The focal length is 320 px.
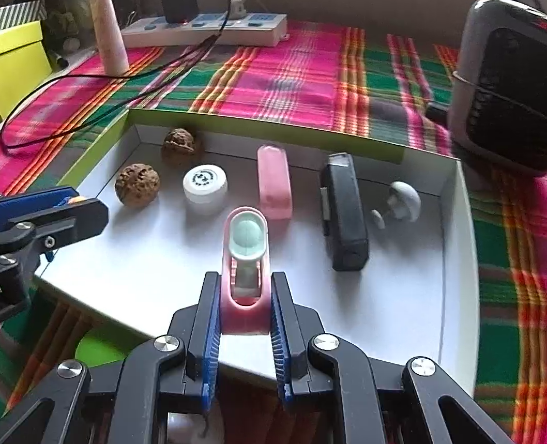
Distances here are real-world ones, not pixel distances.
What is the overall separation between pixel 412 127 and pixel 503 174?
0.092 m

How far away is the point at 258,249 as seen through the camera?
118 millimetres

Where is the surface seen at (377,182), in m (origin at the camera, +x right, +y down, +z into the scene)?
(0.071, -0.026, 0.209)

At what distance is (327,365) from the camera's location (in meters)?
0.077

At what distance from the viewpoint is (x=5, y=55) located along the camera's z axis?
277 mm

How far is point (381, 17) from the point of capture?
17.48 inches

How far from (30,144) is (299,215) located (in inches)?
10.95

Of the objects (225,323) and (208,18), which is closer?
(225,323)

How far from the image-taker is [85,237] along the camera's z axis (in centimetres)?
13.2

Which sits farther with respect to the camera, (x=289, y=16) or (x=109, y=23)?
(x=289, y=16)

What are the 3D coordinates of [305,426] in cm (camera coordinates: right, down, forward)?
(1.7, 9.4, 12.4)

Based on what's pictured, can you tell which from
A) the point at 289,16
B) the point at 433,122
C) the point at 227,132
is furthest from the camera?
the point at 289,16

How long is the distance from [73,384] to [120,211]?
160 millimetres

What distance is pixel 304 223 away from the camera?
192mm

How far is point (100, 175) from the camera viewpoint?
0.205 m

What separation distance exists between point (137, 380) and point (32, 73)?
508 millimetres

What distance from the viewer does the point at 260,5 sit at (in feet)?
1.371

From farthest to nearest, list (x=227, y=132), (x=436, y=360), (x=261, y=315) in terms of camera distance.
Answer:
1. (x=227, y=132)
2. (x=436, y=360)
3. (x=261, y=315)

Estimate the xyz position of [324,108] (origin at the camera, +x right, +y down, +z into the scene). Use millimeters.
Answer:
(47, -99, 267)

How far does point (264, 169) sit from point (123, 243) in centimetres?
9.9

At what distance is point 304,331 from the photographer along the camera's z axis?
0.089 meters

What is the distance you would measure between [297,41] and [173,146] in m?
0.273

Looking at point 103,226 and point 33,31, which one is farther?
point 33,31
